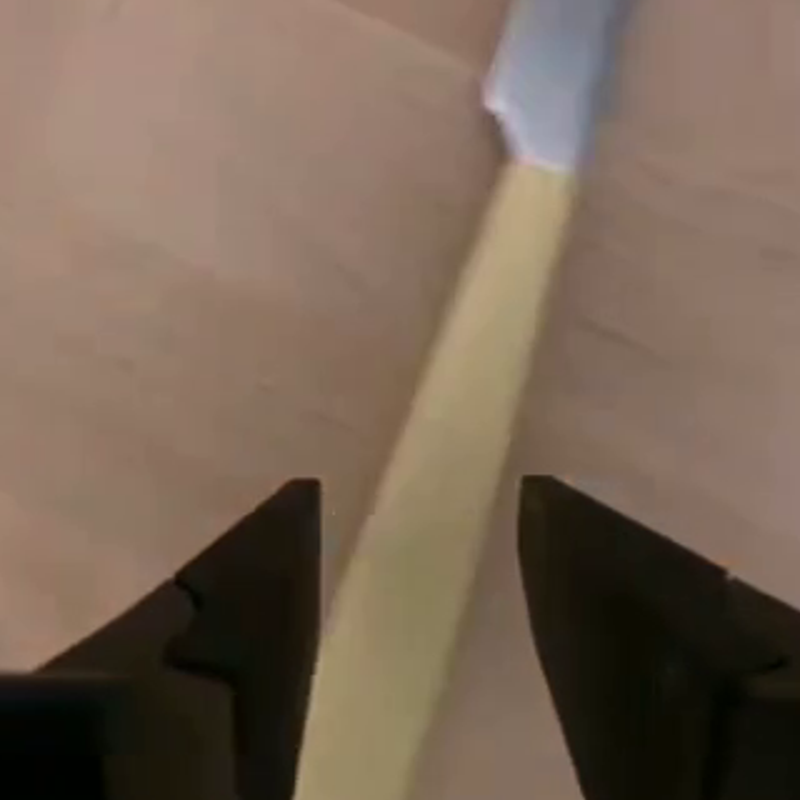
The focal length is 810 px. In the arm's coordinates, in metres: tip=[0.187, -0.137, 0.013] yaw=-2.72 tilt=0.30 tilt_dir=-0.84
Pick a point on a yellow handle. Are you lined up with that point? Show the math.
Yellow handle: at (466, 391)
Going straight down, the gripper lands at: (417, 472)
Error right in the image ~ 0.008 m
Error up in the image ~ 0.014 m
Image right, in the arm's axes = (cos(yaw), sin(yaw)) = (cos(-2.72), sin(-2.72)) = (-0.912, -0.409)
Image up, in the arm's axes = (-sin(yaw), cos(yaw)) = (0.409, -0.912)
Move = error right * image right + error up * image up = 0.008 * (-0.912, -0.409) + 0.014 * (0.409, -0.912) = (-0.002, -0.016) m
Target = tip + move = (0.187, -0.137) + (-0.002, -0.016) = (0.185, -0.153) m
Length of the move = sqrt((-0.002)**2 + (-0.016)**2) = 0.016 m
Lined up (within 0.02 m)? 0.016 < 0.02, so yes
